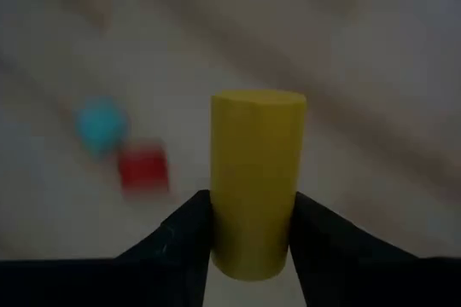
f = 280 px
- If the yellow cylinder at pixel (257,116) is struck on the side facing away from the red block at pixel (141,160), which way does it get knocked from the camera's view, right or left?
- Left.
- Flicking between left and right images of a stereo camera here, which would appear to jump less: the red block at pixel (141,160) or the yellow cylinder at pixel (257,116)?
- The red block.
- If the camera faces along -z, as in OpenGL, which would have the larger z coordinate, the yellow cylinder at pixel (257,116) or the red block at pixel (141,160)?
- The yellow cylinder.
